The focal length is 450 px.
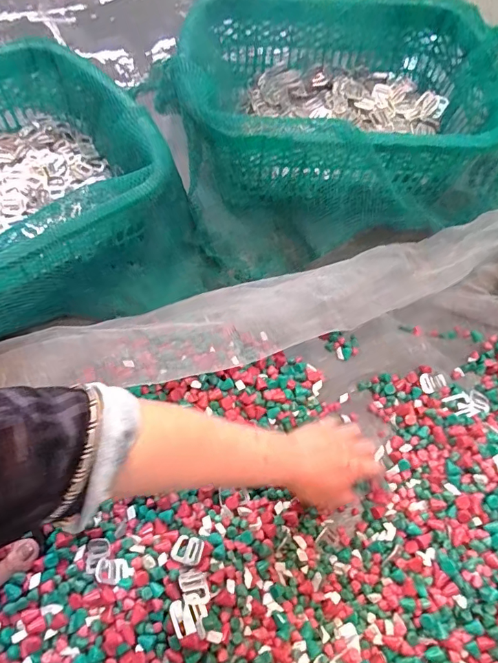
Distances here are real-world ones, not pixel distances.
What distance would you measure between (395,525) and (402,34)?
795mm

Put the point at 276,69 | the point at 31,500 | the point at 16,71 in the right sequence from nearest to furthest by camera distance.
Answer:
1. the point at 31,500
2. the point at 16,71
3. the point at 276,69

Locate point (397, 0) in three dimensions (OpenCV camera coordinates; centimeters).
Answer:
(24.4, -53.8, 78.7)

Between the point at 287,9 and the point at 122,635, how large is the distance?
0.92 metres

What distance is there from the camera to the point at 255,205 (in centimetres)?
73.4

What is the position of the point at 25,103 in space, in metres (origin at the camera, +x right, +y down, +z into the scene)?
(-0.329, -0.333, 0.686)

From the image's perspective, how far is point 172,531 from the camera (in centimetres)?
45.2

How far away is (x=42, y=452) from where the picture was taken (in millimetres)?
236

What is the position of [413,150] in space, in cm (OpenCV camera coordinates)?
(22.0, -23.8, 62.3)

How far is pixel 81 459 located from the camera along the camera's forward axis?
0.27 metres

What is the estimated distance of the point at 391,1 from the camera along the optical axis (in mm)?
789

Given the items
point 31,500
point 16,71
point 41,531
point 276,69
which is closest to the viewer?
point 31,500

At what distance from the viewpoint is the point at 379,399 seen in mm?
577

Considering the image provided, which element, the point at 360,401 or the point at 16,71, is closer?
the point at 360,401

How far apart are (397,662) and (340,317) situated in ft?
1.19

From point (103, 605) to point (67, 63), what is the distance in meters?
0.69

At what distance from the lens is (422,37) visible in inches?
32.22

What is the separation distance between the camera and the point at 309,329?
0.53m

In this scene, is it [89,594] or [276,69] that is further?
[276,69]

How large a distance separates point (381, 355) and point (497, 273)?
255 mm

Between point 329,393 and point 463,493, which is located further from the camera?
point 329,393

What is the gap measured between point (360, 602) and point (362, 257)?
401mm

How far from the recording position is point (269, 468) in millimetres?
387
